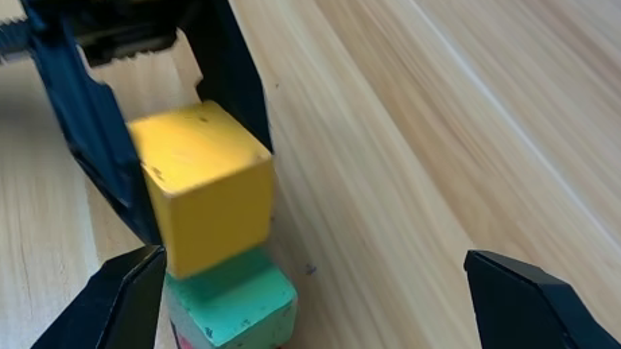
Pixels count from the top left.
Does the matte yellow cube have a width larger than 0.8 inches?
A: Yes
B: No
A
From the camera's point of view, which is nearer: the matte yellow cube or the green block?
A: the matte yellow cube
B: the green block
A
